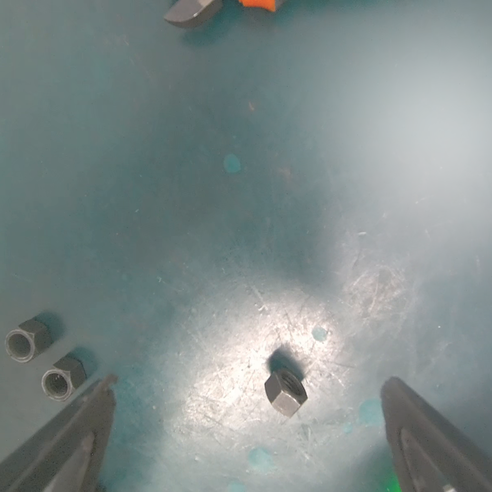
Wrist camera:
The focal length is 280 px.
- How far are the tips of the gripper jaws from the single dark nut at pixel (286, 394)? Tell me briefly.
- My estimate: 6.0 cm.
